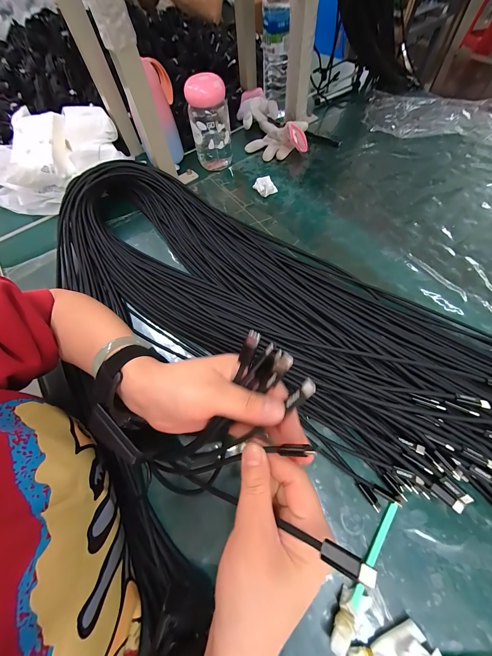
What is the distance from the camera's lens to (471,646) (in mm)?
195

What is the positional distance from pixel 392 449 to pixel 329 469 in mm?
65

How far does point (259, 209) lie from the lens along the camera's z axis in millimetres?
458

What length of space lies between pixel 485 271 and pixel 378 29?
0.601 metres

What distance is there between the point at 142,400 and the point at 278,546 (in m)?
0.122

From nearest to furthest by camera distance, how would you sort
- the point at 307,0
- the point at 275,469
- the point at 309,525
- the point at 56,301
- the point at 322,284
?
the point at 309,525, the point at 275,469, the point at 56,301, the point at 322,284, the point at 307,0

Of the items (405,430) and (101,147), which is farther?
(101,147)

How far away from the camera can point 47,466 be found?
0.191 meters

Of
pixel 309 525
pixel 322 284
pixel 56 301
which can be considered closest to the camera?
pixel 309 525

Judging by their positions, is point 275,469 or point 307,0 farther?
point 307,0

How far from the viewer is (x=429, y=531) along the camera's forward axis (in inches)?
8.95

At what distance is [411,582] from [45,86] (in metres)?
1.067

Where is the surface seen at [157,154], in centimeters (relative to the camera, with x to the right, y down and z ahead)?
(-20.2, -39.6, 56.5)

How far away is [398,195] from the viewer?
455 mm

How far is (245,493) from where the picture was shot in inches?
6.13

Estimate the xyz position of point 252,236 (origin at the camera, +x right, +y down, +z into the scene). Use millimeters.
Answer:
(12, -149, 404)

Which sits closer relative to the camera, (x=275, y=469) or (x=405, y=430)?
(x=275, y=469)

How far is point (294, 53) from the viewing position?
469mm

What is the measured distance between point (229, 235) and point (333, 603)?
16.91 inches

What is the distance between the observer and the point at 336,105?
0.611 meters

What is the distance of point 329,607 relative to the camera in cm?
20.9

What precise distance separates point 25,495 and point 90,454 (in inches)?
2.11

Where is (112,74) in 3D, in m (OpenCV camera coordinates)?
(-0.216, -0.410, 0.400)
